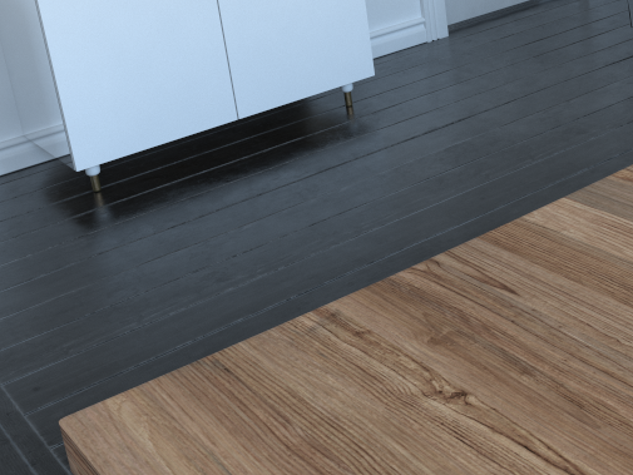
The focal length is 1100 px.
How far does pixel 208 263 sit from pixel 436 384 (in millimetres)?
2075

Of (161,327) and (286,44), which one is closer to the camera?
(161,327)

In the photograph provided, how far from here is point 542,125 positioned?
3.83 m

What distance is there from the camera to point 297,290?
300cm

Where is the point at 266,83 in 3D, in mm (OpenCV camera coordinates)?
(-182, -559, 4008)

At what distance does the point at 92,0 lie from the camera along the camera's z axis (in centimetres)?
358

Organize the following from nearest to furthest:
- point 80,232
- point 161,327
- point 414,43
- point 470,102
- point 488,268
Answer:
point 488,268
point 161,327
point 80,232
point 470,102
point 414,43

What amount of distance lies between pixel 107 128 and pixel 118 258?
0.58 meters

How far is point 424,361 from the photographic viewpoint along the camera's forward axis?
1248mm

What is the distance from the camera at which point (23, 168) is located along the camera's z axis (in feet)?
13.8

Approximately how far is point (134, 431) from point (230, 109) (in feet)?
9.29

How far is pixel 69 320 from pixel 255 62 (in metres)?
1.31

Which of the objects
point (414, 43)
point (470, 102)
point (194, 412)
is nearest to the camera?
point (194, 412)

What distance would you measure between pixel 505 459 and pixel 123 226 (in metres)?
2.64

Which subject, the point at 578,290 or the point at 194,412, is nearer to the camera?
the point at 194,412

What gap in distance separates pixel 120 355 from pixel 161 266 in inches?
18.6

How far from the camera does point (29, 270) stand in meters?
3.38

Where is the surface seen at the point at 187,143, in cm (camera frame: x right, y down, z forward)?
(-48, -36, 420)

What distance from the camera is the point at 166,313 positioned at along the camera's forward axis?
9.83 feet

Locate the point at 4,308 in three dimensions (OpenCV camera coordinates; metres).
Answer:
(-0.85, 0.19, 3.18)

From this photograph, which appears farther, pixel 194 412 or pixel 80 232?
pixel 80 232

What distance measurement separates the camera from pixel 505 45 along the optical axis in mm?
4781

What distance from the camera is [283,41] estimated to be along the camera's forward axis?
3995 millimetres
